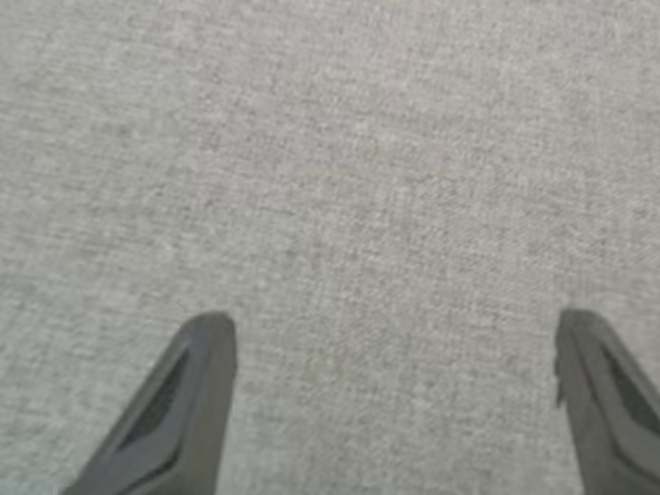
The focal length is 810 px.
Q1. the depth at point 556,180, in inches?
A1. Point 556,180 lies at roughly 6.1 in from the camera.

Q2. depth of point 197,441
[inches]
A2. From the viewpoint of this photo, point 197,441 is 3.4 in away.

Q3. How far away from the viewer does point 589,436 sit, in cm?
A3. Relative to the camera, point 589,436 sits at a depth of 8.6 cm.

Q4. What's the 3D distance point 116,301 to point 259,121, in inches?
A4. Going straight from point 116,301 to point 259,121 covers 1.9 in.

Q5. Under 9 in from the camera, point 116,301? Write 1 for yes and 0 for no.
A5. 1

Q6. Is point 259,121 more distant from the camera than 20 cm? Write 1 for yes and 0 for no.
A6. 0

